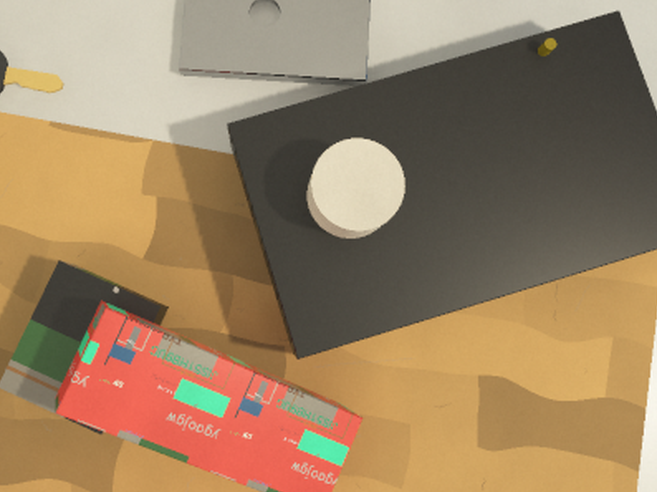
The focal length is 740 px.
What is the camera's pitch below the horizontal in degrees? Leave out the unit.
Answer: 83
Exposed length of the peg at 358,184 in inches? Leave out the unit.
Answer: 1
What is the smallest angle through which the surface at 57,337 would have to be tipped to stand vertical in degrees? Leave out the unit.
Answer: 90
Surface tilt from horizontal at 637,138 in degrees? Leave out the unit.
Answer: 0
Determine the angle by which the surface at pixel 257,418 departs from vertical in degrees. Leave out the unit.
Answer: 73
